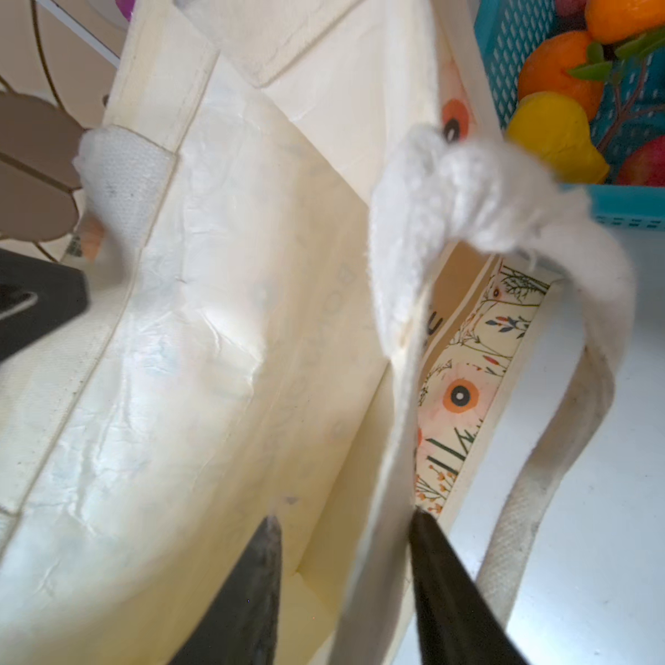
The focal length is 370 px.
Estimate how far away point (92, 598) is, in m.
0.18
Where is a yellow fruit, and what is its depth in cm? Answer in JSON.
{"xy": [550, 123], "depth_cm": 25.2}
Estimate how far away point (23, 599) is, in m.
0.16
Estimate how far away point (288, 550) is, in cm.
30.0
